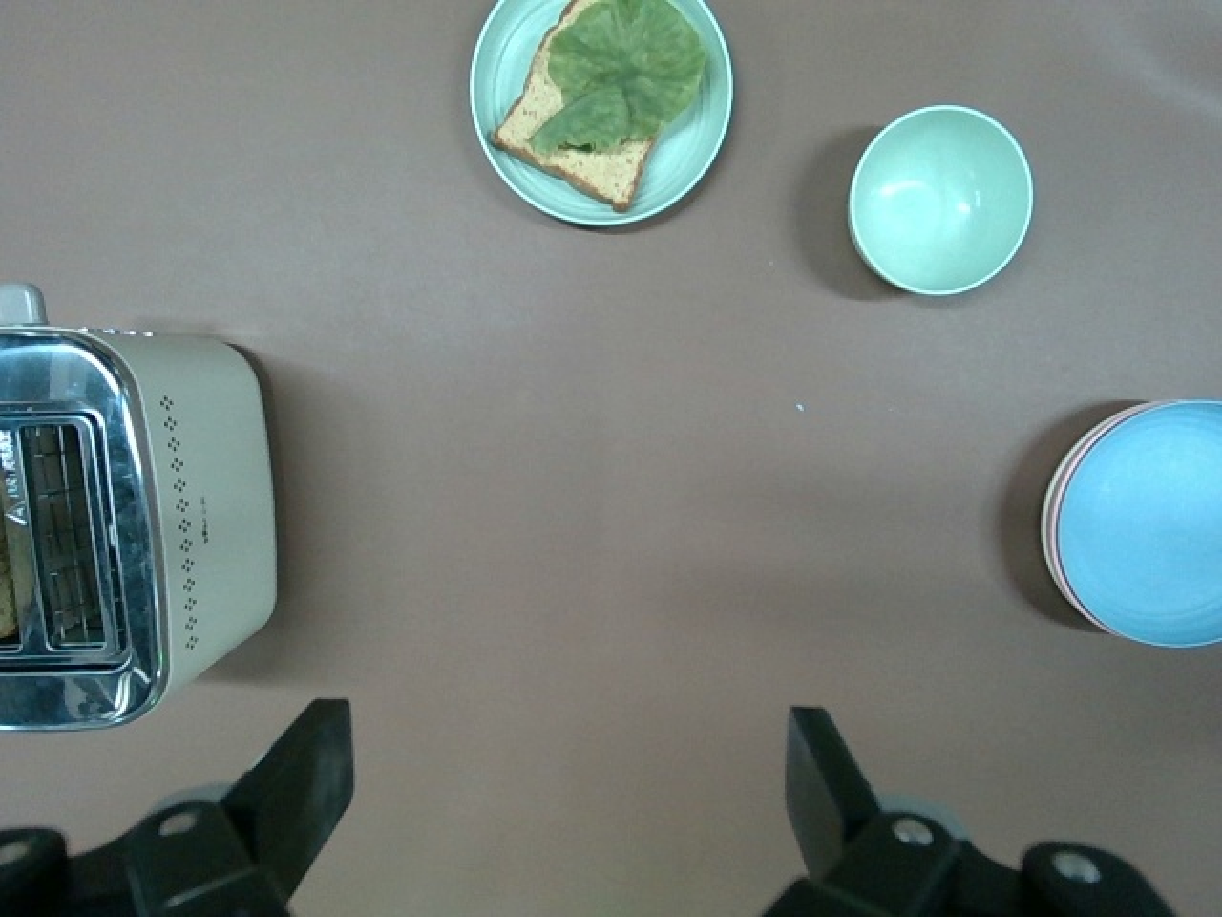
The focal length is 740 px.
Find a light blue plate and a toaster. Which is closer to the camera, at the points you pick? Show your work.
Light blue plate: at (1138, 520), depth ≈ 60.5 cm
Toaster: at (138, 533), depth ≈ 44.3 cm
Comparison: 44.3 < 60.5
Closer to the camera: toaster
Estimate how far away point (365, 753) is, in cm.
64.7
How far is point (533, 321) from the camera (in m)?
0.599
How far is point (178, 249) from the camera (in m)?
0.590
